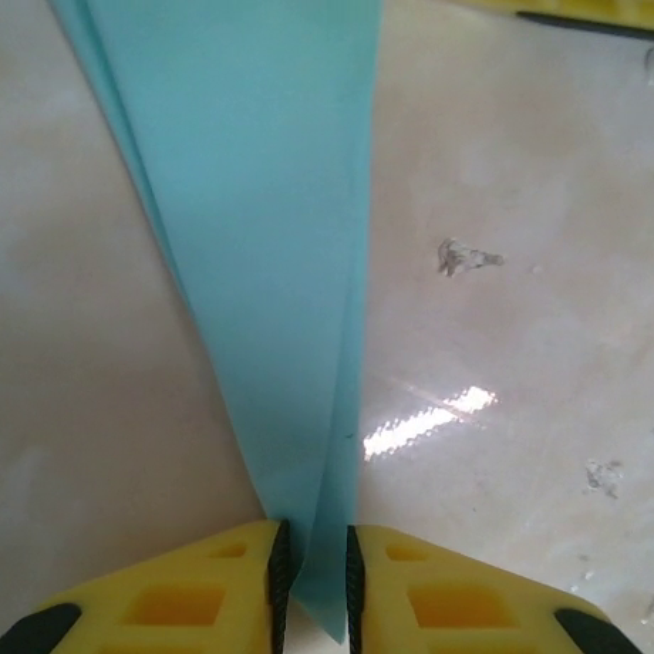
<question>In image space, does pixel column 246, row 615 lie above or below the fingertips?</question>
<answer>below</answer>
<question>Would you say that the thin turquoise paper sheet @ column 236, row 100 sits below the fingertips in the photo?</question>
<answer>no</answer>
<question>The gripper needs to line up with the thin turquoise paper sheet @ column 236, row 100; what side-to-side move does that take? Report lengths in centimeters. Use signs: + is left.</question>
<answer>1.2</answer>
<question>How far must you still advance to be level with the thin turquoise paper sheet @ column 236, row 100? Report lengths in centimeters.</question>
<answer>2.0</answer>
